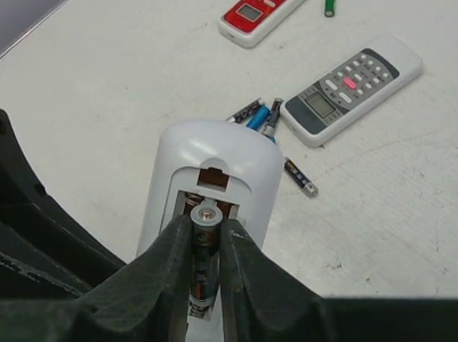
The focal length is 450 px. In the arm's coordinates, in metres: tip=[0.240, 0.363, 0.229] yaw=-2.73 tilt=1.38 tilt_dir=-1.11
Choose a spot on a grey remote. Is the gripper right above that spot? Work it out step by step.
Grey remote: pixel (353, 89)
Going straight down, the gripper lands at: (204, 229)
Error right in the image ≈ 0.085 m
Error up in the image ≈ 0.206 m
Image right, in the arm's axes = (cos(yaw), sin(yaw)) = (cos(-2.73), sin(-2.73)) = (-0.916, -0.400)
Image up, in the arm's axes = (-sin(yaw), cos(yaw)) = (0.400, -0.916)
Move = error right × image right + error up × image up = 0.085 × (-0.916, -0.400) + 0.206 × (0.400, -0.916) = (0.005, -0.223) m
Goal = tip + move = (0.240, 0.363) + (0.005, -0.223) = (0.245, 0.140) m
Distance to move = √(0.005² + (-0.223)²) = 0.223 m
Lined up (within 0.02 m)? 0.223 ≥ 0.02, so no
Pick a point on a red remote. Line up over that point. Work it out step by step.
Red remote: pixel (273, 3)
Going straight down, the gripper lands at: (204, 229)
Error right in the image ≈ 0.021 m
Error up in the image ≈ 0.331 m
Image right, in the arm's axes = (cos(yaw), sin(yaw)) = (cos(-2.73), sin(-2.73)) = (-0.916, -0.400)
Image up, in the arm's axes = (-sin(yaw), cos(yaw)) = (0.400, -0.916)
Move = error right × image right + error up × image up = 0.021 × (-0.916, -0.400) + 0.331 × (0.400, -0.916) = (0.113, -0.312) m
Goal = tip + move = (0.240, 0.363) + (0.113, -0.312) = (0.353, 0.051) m
Distance to move = √(0.113² + (-0.312)²) = 0.332 m
Lined up before moving (within 0.02 m)? 0.332 ≥ 0.02, so no
